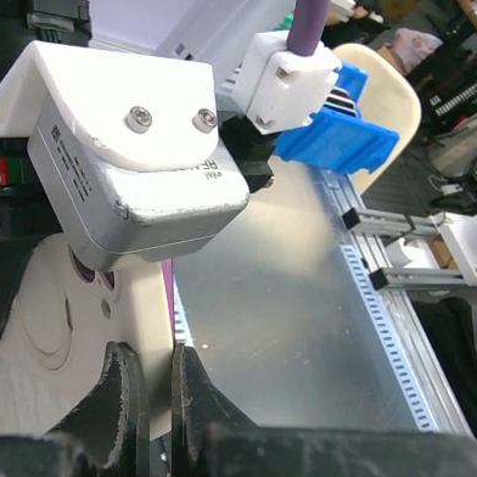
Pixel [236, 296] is 0.0 centimeters above the table.
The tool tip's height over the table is 28.3 centimeters.
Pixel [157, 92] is 34.3 centimeters above the table.
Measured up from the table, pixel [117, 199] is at 33.5 centimeters.
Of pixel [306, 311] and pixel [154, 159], pixel [154, 159] is higher.
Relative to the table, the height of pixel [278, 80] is 35.7 centimeters.
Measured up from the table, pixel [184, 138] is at 34.1 centimeters.
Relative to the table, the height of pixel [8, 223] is 28.3 centimeters.
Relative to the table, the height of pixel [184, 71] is 34.3 centimeters.
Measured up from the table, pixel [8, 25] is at 30.4 centimeters.
